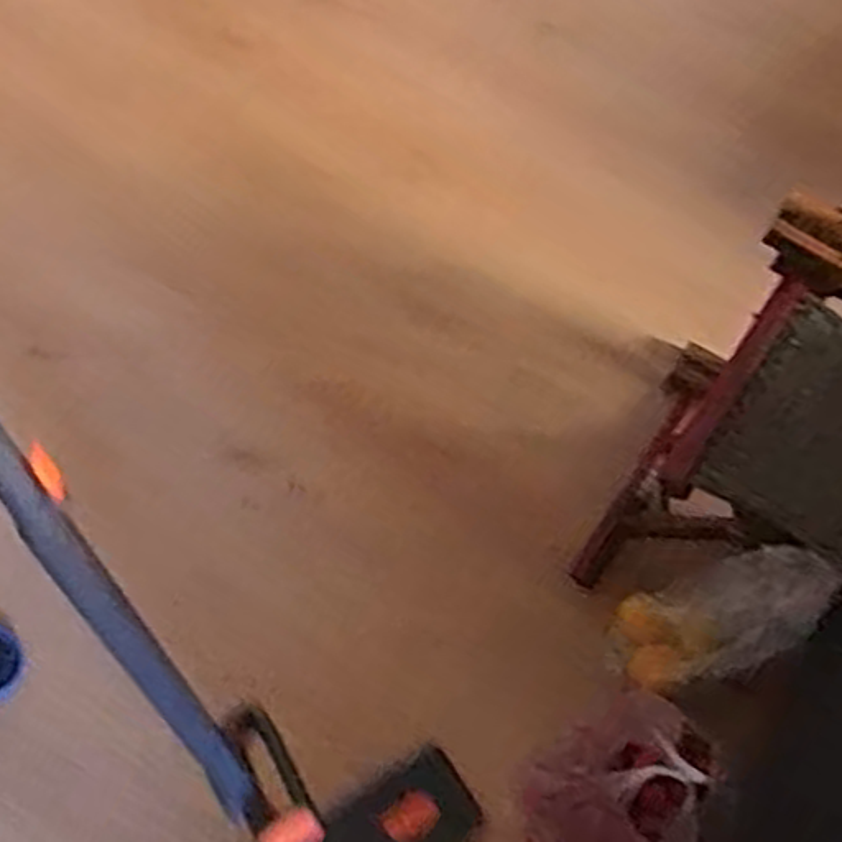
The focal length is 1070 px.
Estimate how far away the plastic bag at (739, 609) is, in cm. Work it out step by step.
Edges: (620, 661), (841, 573)
True span ≈ 26.5 cm
Span in pixels = √((841 − 620)² + (661 − 573)²) = 238 px
Distance from the camera = focal length × true span ÷ span in pixels = 1070 × 26.5 ÷ 238 = 119.1 cm
